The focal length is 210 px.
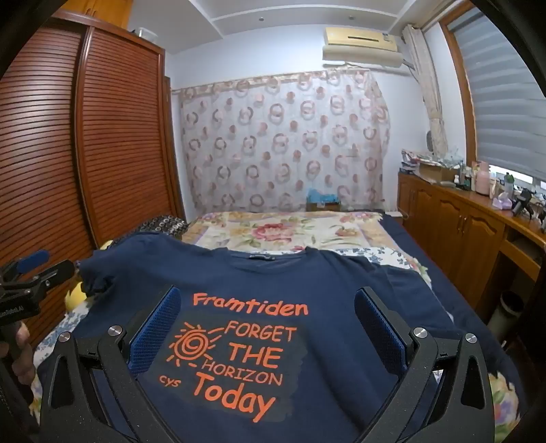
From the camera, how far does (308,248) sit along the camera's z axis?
1.487 feet

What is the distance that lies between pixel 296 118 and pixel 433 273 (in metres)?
1.853

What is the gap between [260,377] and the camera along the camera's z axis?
0.191m

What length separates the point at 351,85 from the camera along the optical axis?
5.513ft

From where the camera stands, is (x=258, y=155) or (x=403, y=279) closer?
(x=403, y=279)

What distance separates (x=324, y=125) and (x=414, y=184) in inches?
41.89

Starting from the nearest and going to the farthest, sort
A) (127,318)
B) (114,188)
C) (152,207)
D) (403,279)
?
(127,318) < (403,279) < (114,188) < (152,207)

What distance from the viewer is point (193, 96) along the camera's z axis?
195.8 cm

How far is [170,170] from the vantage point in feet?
4.449

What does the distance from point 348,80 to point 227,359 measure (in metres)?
2.381

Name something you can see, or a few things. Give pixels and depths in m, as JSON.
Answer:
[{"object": "limp navy cotton T-shirt", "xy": [324, 283], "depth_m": 0.347}]

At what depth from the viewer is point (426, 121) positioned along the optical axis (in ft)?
5.418

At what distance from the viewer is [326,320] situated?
266 millimetres

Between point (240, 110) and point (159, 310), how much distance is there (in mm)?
2287

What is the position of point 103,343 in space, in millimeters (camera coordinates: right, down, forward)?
(-60, 43, 50)

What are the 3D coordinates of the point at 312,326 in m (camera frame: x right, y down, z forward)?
(0.062, 0.136, 0.260)

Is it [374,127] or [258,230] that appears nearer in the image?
[258,230]

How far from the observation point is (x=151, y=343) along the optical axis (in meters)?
0.069
